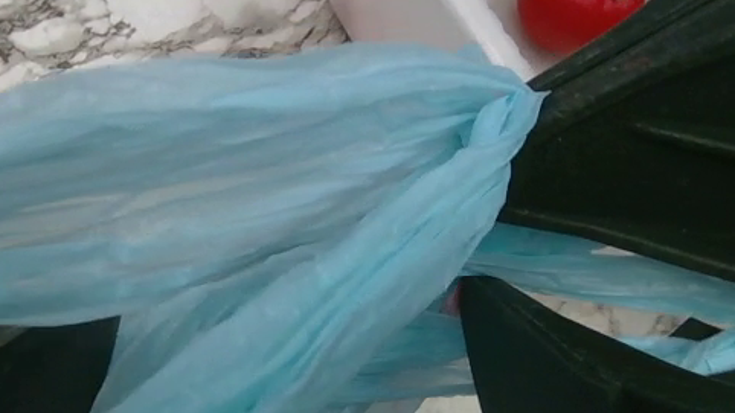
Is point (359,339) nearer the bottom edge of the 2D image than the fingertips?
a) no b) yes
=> b
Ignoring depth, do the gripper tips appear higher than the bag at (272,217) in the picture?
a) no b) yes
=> a
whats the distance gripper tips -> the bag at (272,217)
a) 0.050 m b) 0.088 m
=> a
